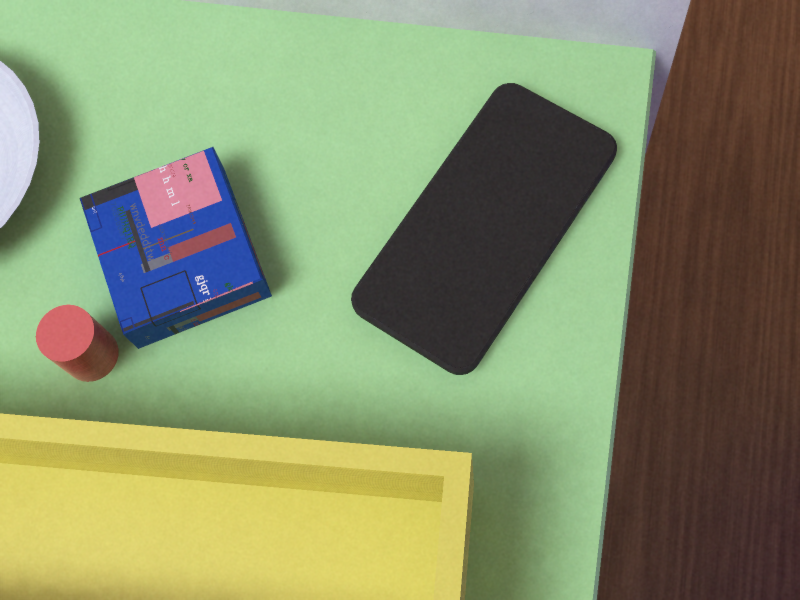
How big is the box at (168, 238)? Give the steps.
Actual span ≈ 8.3 cm
Opposite edges: (143, 173), (201, 323)
Apparent span = √((201 - 143)² + (323 - 173)²) = 161 px
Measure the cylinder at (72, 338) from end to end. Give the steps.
Actual span ≈ 4.4 cm
Opposite edges: (44, 317), (112, 368)
Apparent span = √((112 - 44)² + (368 - 317)²) = 85 px
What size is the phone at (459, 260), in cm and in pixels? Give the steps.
Actual span ≈ 15.2 cm
Opposite edges: (404, 344), (561, 107)
Apparent span = √((561 - 404)² + (344 - 107)²) = 284 px
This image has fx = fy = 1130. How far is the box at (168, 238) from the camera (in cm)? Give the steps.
Depth = focal length · actual span / apparent span = 1130 · 8.3 / 161 = 58.3 cm
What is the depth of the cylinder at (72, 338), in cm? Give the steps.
Depth = focal length · actual span / apparent span = 1130 · 4.4 / 85 = 58.5 cm
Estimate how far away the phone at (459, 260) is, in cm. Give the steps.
Depth = focal length · actual span / apparent span = 1130 · 15.2 / 284 = 60.5 cm
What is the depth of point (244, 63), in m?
0.62
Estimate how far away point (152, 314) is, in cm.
55.2
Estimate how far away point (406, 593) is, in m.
0.52
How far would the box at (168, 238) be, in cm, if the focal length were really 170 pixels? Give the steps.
Depth = focal length · actual span / apparent span = 170 · 8.3 / 161 = 8.8 cm
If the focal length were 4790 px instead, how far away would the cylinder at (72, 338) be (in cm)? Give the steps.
Depth = focal length · actual span / apparent span = 4790 · 4.4 / 85 = 248.0 cm
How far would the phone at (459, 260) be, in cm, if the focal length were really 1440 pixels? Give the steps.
Depth = focal length · actual span / apparent span = 1440 · 15.2 / 284 = 77.1 cm
